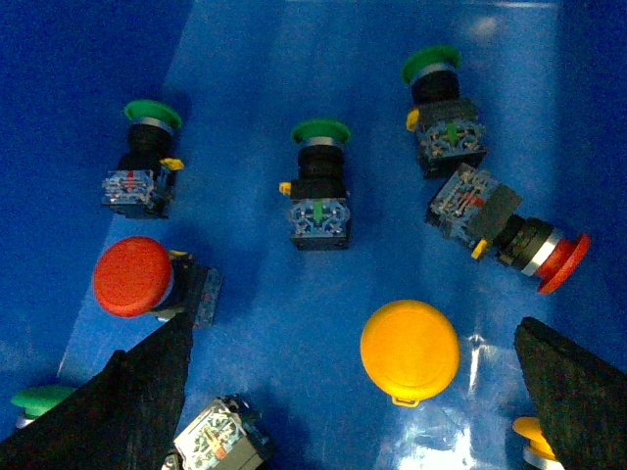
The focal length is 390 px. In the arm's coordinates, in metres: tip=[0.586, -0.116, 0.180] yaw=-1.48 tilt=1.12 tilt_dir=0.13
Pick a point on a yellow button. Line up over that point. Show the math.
Yellow button: pixel (409, 349)
Spot straight below the gripper: (339, 413)
Gap right in the picture ≈ 0.024 m
Gap up in the picture ≈ 0.008 m
Picture right, in the arm's axes = (cos(yaw), sin(yaw)) = (cos(-1.48), sin(-1.48)) = (0.091, -0.996)
Picture up, in the arm's axes = (-sin(yaw), cos(yaw)) = (0.996, 0.091)
Move = gap right × picture right + gap up × picture up = 0.024 × (0.091, -0.996) + 0.008 × (0.996, 0.091) = (0.010, -0.023) m
Goal = tip + move = (0.586, -0.116) + (0.010, -0.023) = (0.596, -0.139) m
Length of the move = √(0.010² + (-0.023)²) = 0.025 m
Lined up to begin with (within 0.02 m)? 0.025 ≥ 0.02, so no
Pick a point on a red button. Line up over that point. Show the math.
Red button: pixel (131, 276)
Spot straight below the gripper: (339, 413)
Gap right in the picture ≈ -0.093 m
Gap up in the picture ≈ 0.043 m
Picture right, in the arm's axes = (cos(yaw), sin(yaw)) = (cos(-1.48), sin(-1.48)) = (0.091, -0.996)
Picture up, in the arm's axes = (-sin(yaw), cos(yaw)) = (0.996, 0.091)
Move = gap right × picture right + gap up × picture up = -0.093 × (0.091, -0.996) + 0.043 × (0.996, 0.091) = (0.034, 0.097) m
Goal = tip + move = (0.586, -0.116) + (0.034, 0.097) = (0.620, -0.019) m
Length of the move = √(0.034² + 0.097²) = 0.103 m
Lined up to begin with (within 0.02 m)? 0.103 ≥ 0.02, so no
